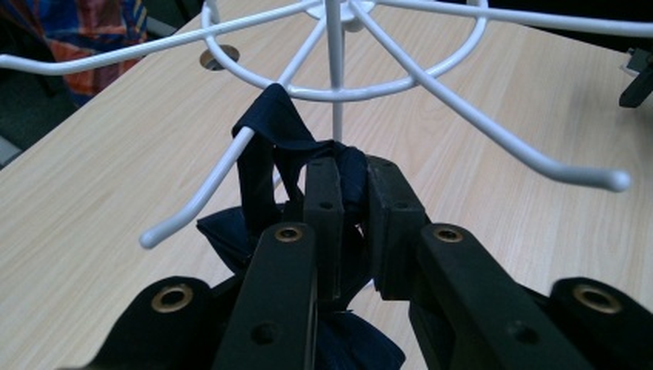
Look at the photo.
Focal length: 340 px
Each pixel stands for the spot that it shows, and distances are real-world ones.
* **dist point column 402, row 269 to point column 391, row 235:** 1.0 cm
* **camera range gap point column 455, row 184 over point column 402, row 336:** 6.9 cm
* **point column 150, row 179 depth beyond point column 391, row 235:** 23.9 cm
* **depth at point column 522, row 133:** 35.0 cm
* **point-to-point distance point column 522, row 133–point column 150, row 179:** 38.1 cm
